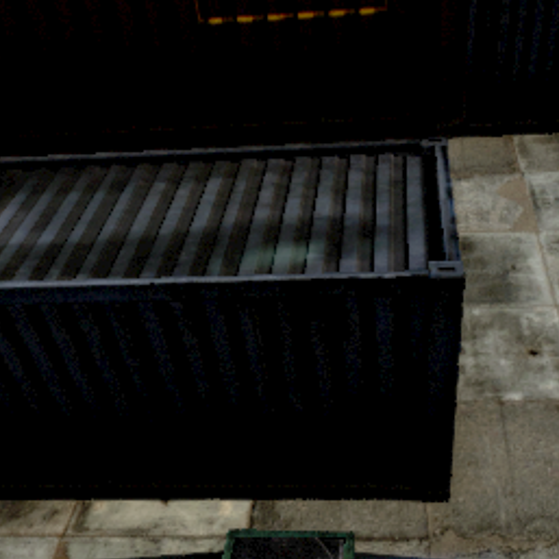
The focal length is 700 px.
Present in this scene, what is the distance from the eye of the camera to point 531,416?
321 inches

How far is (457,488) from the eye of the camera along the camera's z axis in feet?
24.4

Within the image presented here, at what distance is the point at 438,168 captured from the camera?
7.13 metres

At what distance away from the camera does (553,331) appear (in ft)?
30.7

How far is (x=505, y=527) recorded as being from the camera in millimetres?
6929

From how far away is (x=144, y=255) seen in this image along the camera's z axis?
22.0ft

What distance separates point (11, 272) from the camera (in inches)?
266

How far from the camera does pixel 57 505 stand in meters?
8.01

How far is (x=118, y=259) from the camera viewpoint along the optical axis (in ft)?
21.9
